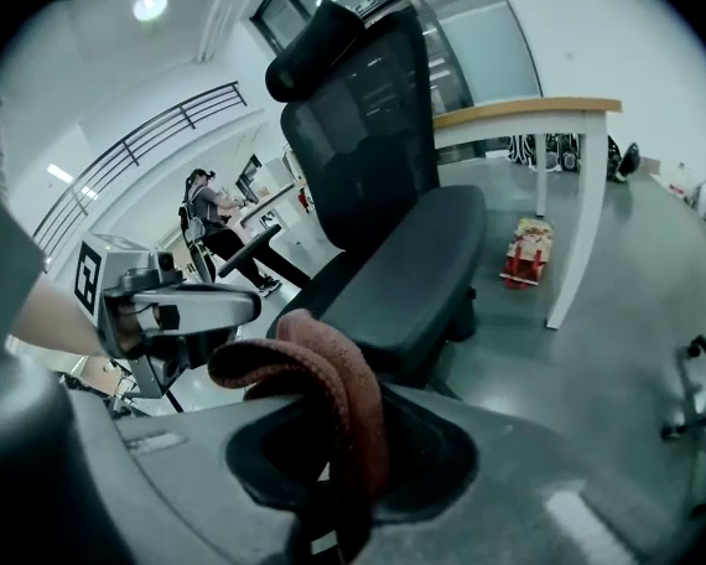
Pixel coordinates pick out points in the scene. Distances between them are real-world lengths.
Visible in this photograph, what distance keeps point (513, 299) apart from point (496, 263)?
270 millimetres

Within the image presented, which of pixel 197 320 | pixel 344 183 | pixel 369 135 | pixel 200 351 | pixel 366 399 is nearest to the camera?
pixel 366 399

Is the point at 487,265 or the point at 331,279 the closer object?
the point at 331,279

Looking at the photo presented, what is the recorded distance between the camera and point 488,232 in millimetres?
1083

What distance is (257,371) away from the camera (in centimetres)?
8.6

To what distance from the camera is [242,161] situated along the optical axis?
3567mm

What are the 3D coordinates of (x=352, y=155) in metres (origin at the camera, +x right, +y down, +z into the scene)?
(-0.003, -0.331, 0.440)

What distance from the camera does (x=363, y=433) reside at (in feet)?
0.253

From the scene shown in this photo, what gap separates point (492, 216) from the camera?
1.184m

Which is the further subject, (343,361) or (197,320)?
(197,320)

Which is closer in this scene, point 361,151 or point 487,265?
point 361,151

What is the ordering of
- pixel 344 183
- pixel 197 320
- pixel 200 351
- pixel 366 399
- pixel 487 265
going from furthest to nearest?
pixel 487 265 > pixel 344 183 > pixel 200 351 > pixel 197 320 > pixel 366 399

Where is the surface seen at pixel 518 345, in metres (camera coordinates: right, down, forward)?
(0.627, 0.231, 0.547)

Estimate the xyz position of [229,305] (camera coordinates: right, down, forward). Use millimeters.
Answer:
(-92, 16, 126)

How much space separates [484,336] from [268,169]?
506.9 cm

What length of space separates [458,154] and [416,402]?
321.8 centimetres

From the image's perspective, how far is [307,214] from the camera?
164.80 inches

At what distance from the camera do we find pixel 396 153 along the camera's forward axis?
0.364 metres

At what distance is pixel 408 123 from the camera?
311 mm

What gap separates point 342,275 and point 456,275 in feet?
1.666

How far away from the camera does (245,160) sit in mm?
3621

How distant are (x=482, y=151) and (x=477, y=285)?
8.028 feet

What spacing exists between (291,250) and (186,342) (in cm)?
307.7
